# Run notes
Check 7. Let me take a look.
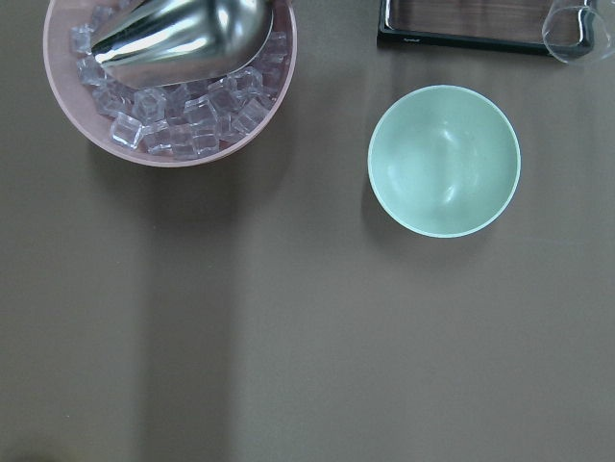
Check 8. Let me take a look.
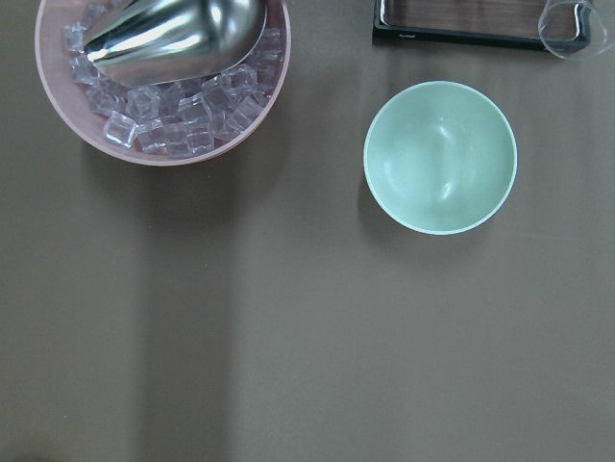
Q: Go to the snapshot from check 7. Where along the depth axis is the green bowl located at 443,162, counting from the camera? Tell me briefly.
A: Roughly 44.1 cm from the viewpoint.
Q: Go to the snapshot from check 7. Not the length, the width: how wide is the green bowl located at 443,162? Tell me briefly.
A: roughly 13.5 cm
